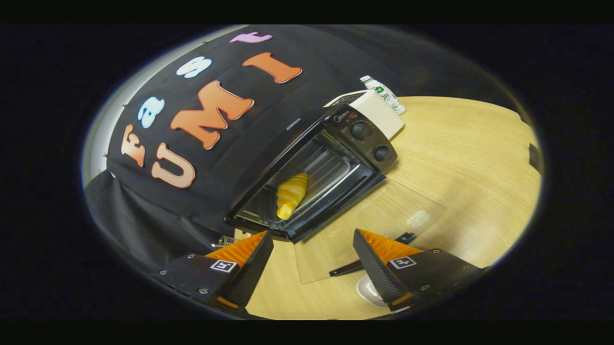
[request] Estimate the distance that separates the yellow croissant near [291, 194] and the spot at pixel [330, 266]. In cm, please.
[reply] About 19.0 centimeters, straight-line.
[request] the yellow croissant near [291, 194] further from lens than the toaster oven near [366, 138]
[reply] yes
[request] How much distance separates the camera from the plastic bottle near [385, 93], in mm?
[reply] Looks like 345 millimeters.
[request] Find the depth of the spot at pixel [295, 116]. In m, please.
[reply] The depth is 0.690 meters.
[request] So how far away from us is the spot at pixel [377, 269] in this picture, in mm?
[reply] The camera is 75 millimeters from the spot at pixel [377, 269].
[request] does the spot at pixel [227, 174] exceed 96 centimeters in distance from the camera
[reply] no
